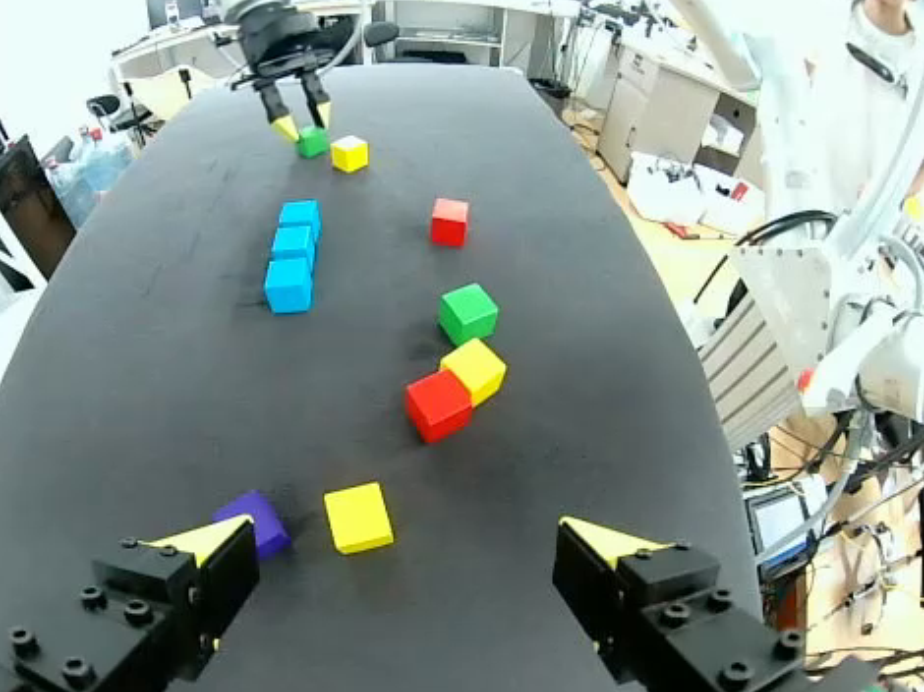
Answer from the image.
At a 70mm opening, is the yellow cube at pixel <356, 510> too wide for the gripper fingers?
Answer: no
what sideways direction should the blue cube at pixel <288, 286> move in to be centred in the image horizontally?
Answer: right
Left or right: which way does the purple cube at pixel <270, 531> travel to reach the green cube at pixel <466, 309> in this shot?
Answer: right
